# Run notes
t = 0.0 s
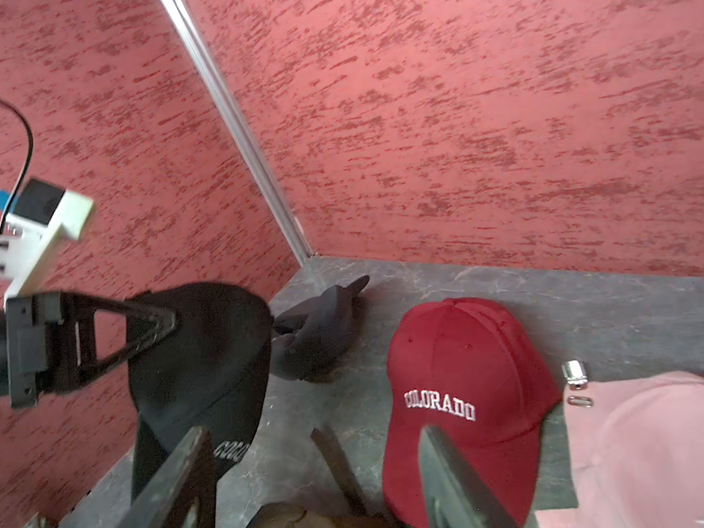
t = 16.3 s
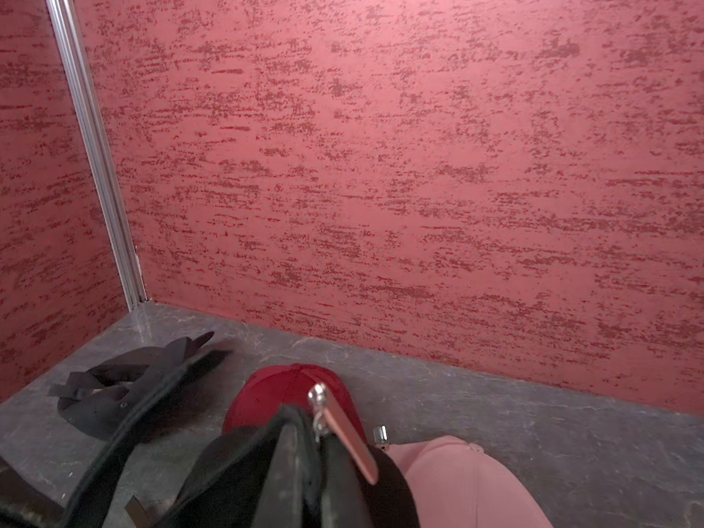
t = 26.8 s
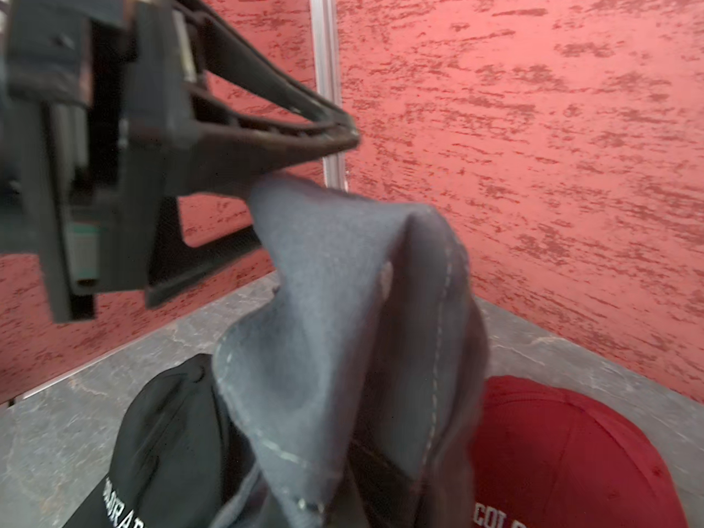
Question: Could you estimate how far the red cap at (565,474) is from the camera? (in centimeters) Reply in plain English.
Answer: The z-distance from the camera to the red cap at (565,474) is 29.2 cm.

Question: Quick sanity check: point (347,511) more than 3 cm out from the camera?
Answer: Yes.

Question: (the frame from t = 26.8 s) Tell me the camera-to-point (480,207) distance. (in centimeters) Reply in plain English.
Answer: Point (480,207) lies at roughly 58.9 cm from the camera.

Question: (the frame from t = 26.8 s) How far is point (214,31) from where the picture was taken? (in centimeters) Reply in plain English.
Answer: Looking through the camera, point (214,31) is about 11.2 cm away.

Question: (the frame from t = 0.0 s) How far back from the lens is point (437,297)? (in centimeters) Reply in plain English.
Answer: The depth of point (437,297) is 66.5 cm.

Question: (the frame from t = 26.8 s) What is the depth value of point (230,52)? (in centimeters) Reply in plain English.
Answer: In camera coordinates, point (230,52) has a depth of 11.7 cm.

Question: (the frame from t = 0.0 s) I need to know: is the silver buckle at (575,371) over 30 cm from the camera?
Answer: Yes.

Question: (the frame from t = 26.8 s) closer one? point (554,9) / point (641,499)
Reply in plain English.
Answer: Weighing point (554,9) against point (641,499) for camera distance, the nearer is point (641,499).

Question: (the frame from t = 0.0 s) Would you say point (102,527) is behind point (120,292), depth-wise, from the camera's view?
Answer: No.

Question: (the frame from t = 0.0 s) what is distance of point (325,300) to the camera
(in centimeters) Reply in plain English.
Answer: Measured from the camera, point (325,300) is 57.3 cm away.

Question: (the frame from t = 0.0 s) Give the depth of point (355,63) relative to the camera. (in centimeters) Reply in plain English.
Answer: Along the camera's viewing axis, point (355,63) is 58.2 cm out.

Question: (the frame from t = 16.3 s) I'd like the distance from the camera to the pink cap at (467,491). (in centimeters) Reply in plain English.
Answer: In camera coordinates, the pink cap at (467,491) has a depth of 41.6 cm.

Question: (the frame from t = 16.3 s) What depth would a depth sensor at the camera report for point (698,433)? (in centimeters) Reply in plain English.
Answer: The distance from the camera to point (698,433) is 56.6 cm.

